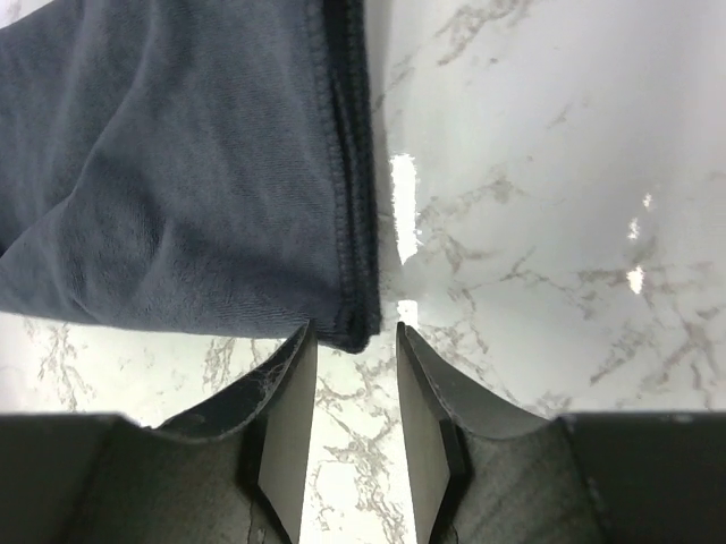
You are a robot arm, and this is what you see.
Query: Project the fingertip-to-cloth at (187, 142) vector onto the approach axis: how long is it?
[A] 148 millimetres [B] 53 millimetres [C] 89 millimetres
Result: C
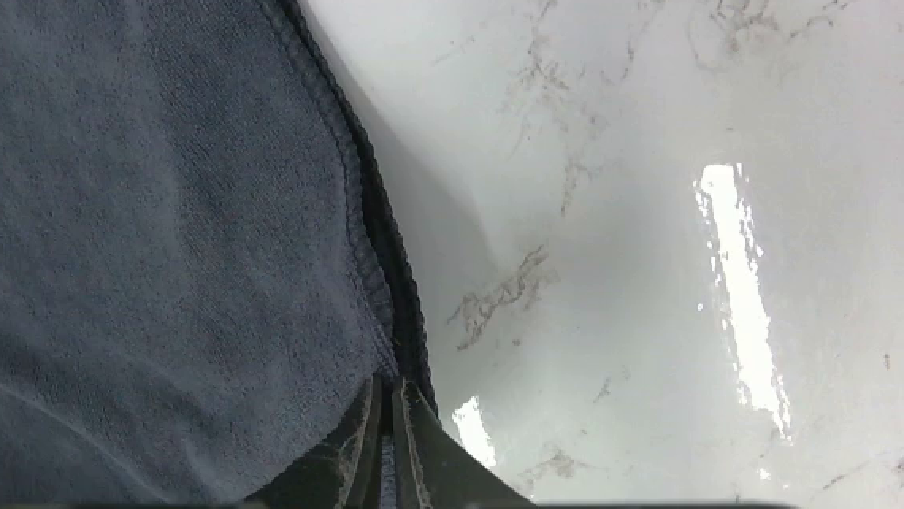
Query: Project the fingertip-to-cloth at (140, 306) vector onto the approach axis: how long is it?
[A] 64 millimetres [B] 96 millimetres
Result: A
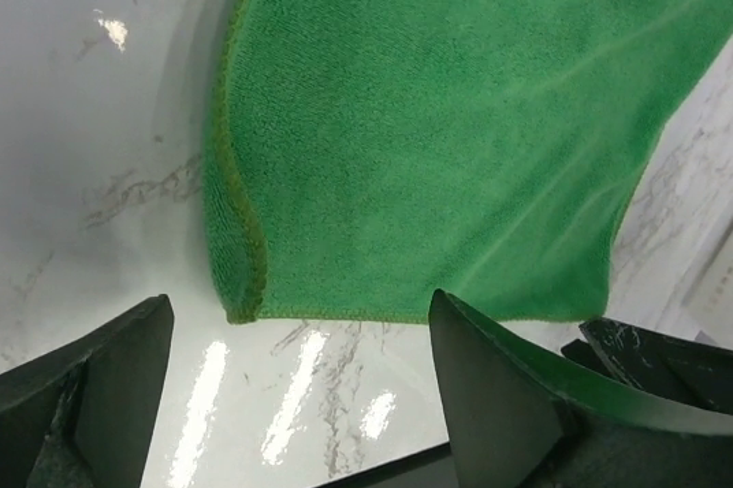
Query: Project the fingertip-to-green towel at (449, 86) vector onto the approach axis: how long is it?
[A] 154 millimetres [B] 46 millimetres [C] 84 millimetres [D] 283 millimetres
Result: C
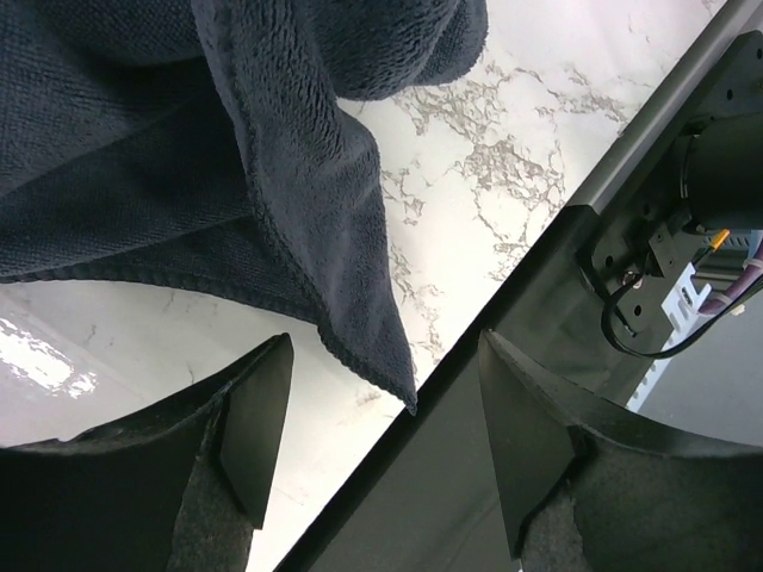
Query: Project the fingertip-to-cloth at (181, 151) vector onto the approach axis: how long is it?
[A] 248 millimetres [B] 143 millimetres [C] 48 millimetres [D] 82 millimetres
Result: C
